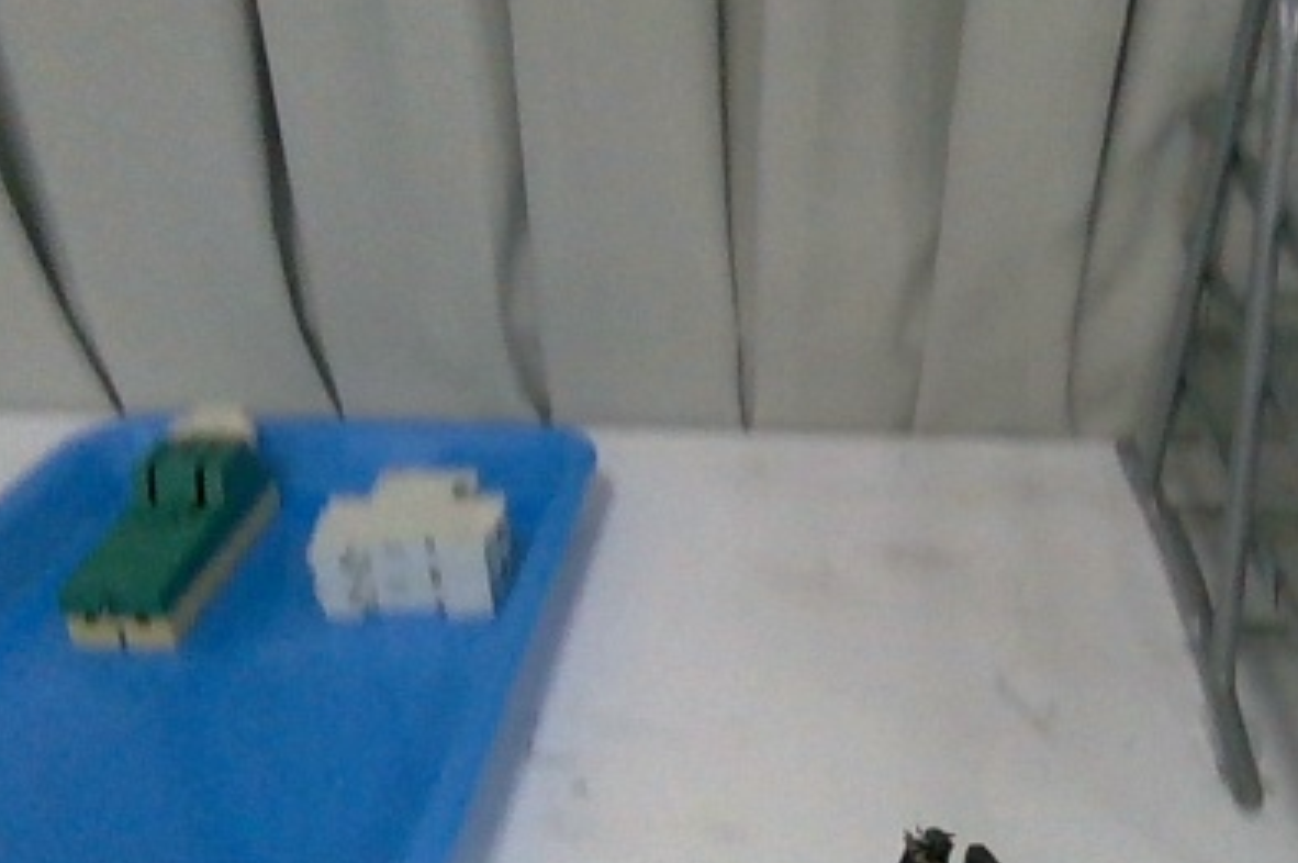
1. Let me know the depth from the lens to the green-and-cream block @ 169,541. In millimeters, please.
About 580 millimeters.
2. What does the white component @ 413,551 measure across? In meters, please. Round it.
About 0.08 meters.
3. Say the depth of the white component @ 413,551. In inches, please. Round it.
About 22 inches.
